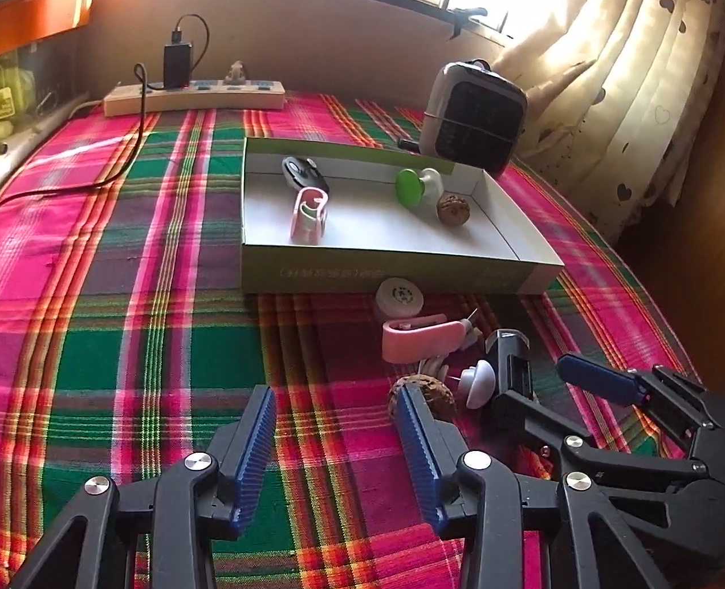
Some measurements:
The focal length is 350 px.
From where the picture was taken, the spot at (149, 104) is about 0.349 meters away.
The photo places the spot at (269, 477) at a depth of 0.129 meters.
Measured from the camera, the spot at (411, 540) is 0.124 meters away.
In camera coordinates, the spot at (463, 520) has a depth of 0.063 meters.
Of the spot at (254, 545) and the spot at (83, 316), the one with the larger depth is the spot at (83, 316).
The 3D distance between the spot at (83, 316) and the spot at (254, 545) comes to 0.149 meters.
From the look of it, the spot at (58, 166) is 0.232 meters from the camera.
